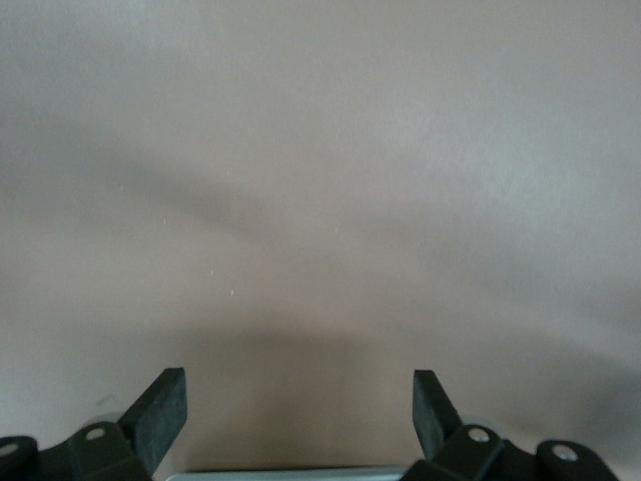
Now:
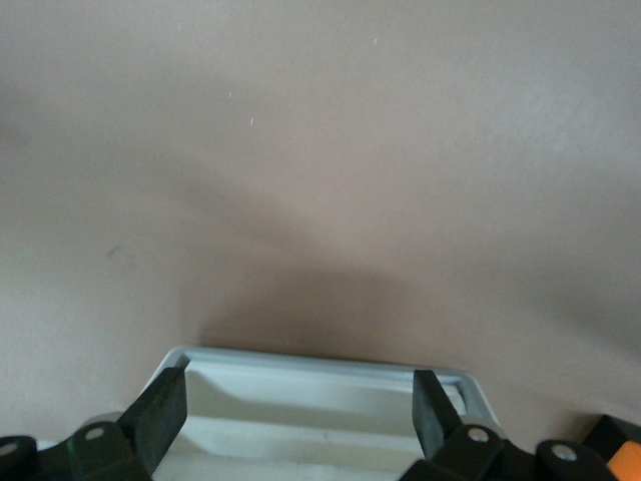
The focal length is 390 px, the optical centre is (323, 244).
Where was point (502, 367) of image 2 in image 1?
hidden
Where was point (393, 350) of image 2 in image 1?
[358, 455]
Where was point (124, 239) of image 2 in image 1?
[114, 393]
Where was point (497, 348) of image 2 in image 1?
hidden
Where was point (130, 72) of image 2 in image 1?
[117, 261]
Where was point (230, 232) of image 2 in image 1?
[214, 380]
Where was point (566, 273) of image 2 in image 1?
[491, 386]
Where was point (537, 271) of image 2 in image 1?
[469, 387]
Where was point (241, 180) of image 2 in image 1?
[223, 339]
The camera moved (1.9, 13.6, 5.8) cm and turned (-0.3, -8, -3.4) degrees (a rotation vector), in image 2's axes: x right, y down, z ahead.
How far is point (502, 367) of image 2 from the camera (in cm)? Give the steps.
Same point in image 1: hidden, so can't triangulate
Depth: about 35.9 cm
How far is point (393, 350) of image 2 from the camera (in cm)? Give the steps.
Same point in image 1: (358, 455)
Lens distortion: small
With the camera's turn undone = (358, 455) rotated by (0.3, 8, 3.4) degrees = (401, 460)
Disparity in y = 460 - 350 = 110 px
Pixels from centre = 460 - 244 = 216 px
Depth = (focal length * move down - pixels from centre * move ahead) / disparity = (390 * 13.6 - 216 * 5.8) / 110 = (5304 - 1252.8) / 110 = 4051.2 / 110 = 36.8 cm
